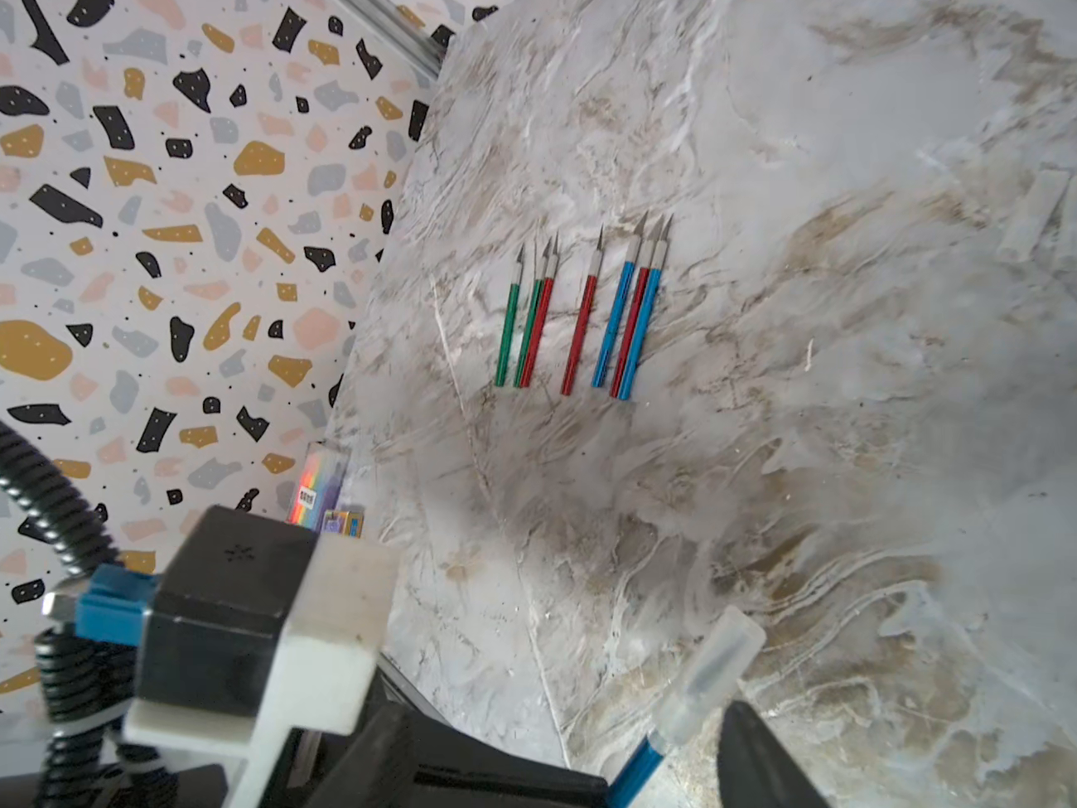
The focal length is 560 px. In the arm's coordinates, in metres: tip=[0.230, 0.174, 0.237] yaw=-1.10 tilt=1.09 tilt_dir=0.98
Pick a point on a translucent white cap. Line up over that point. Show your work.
Translucent white cap: pixel (707, 680)
Spot straight below the gripper: (911, 709)
Error right in the picture ≈ -0.012 m
Error up in the picture ≈ 0.009 m
Picture right, in the arm's axes = (cos(yaw), sin(yaw)) = (cos(-1.10), sin(-1.10)) = (0.454, -0.891)
Picture up, in the arm's axes = (-sin(yaw), cos(yaw)) = (0.891, 0.454)
Move = error right · picture right + error up · picture up = -0.012 · (0.454, -0.891) + 0.009 · (0.891, 0.454) = (0.003, 0.015) m
Goal = tip + move = (0.230, 0.174) + (0.003, 0.015) = (0.233, 0.189) m
Length of the move = √(0.003² + 0.015²) = 0.015 m
Lined up before moving (within 0.02 m)? 0.015 < 0.02, so yes
